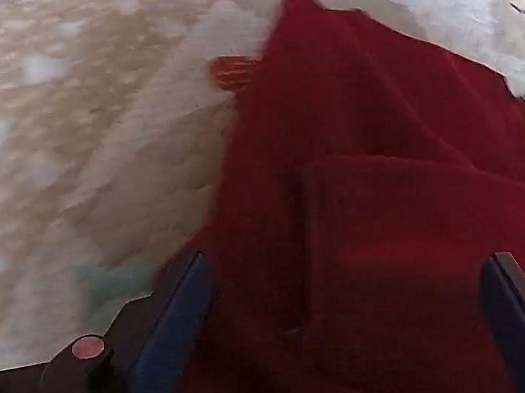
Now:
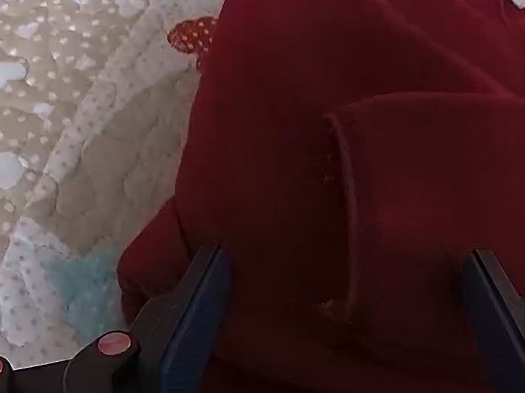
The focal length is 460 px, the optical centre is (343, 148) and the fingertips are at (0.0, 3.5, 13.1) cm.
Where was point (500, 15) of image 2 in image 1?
[498, 102]
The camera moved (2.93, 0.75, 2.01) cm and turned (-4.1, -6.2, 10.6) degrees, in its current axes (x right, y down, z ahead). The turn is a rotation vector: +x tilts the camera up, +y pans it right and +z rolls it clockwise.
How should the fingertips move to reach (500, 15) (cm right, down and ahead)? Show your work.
Match in image 1: (498, 102)
Lens distortion: too large to triangulate
Estimated depth ≈ 23.7 cm
Right of the camera ≈ 8.7 cm
Down from the camera ≈ -7.4 cm
From the fingertips = (right, down, depth) - fingertips = (8.7, -7.4, 23.7) - (0.0, 3.5, 13.1) = (8.7, -10.9, 10.6) cm
Between the fingers? no
